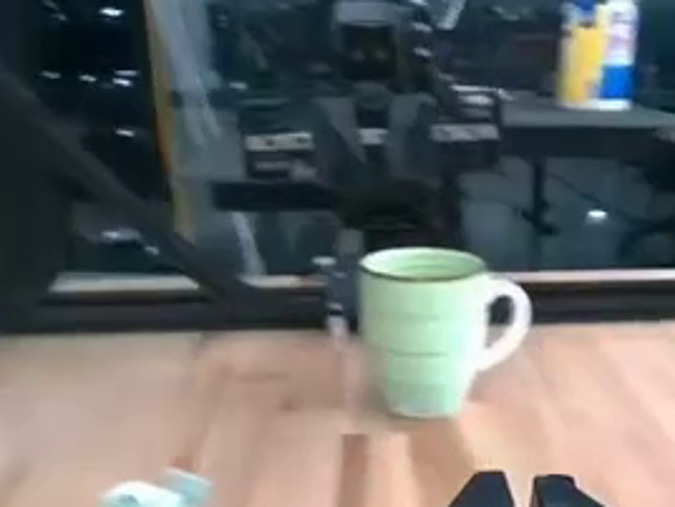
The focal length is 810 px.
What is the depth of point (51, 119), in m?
0.713
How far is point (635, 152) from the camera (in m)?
1.334
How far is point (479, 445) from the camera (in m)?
0.538
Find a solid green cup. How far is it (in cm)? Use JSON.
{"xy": [429, 331], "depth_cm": 54.1}
